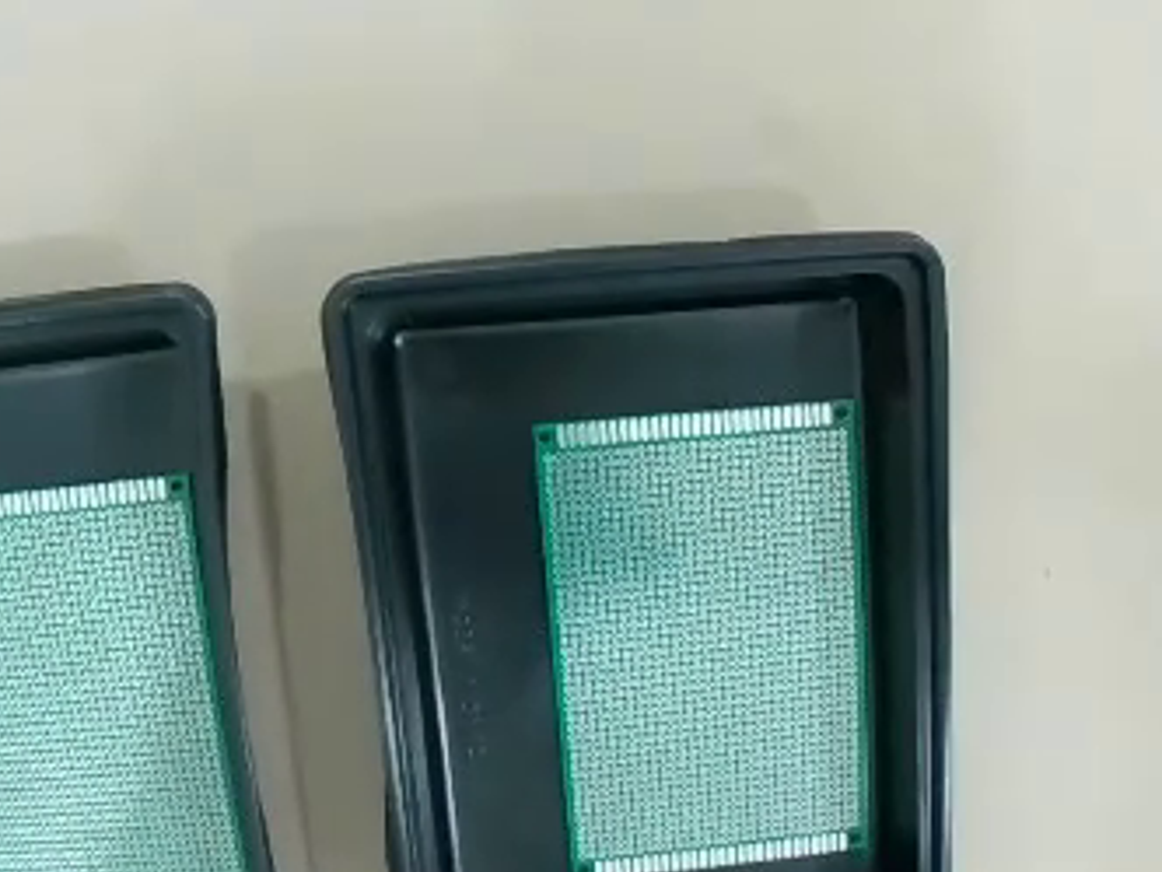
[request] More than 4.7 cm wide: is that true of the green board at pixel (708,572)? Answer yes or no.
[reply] yes
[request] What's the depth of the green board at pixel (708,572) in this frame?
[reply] roughly 313 mm
